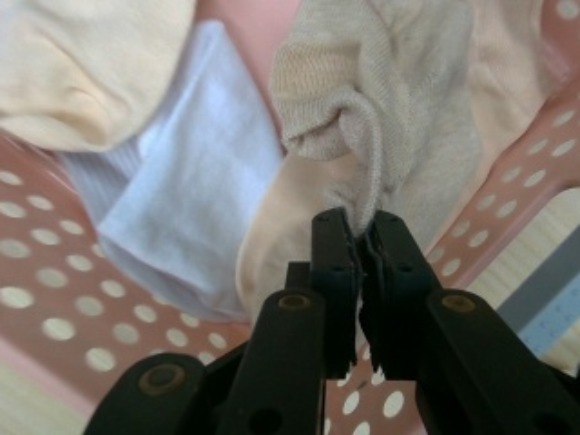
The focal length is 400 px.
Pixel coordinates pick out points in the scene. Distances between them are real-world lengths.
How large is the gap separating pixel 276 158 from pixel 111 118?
6.5 cm

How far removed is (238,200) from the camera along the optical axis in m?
0.170

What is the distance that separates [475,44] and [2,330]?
0.188 meters

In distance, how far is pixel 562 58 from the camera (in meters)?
0.161

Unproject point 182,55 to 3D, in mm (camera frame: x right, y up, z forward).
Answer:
(-40, 61, 151)

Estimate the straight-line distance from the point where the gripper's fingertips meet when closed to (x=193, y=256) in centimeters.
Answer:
7.4

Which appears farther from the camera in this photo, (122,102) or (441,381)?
(122,102)

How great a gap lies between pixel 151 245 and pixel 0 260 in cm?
4.4

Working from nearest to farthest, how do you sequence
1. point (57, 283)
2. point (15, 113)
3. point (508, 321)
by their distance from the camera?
1. point (508, 321)
2. point (57, 283)
3. point (15, 113)

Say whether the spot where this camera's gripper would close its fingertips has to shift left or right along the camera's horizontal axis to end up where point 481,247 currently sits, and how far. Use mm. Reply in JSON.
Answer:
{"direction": "right", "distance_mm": 53}

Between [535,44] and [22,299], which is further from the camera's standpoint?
[535,44]

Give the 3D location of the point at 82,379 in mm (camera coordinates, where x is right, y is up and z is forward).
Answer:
(-57, -45, 114)

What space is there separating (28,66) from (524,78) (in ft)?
0.639

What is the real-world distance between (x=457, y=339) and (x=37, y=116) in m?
0.162

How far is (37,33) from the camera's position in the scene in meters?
0.151

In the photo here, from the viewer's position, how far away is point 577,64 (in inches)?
6.21

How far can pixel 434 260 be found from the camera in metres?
0.159

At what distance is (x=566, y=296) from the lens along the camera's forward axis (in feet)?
0.329

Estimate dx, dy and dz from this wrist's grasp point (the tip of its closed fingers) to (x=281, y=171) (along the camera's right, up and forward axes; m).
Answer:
(-0.021, 0.026, 0.059)

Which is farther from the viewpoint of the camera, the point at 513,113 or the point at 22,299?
the point at 513,113

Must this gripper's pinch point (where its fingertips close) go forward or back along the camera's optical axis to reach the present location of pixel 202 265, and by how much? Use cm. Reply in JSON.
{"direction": "forward", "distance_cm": 5.0}

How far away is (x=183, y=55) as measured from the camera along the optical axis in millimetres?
152

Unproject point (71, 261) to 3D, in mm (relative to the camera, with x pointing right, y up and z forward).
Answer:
(-78, -16, 148)

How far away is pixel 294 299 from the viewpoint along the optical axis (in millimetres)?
74

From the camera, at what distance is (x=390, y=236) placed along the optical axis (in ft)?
0.299

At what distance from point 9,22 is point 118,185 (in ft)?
0.226

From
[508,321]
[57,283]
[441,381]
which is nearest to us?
[441,381]
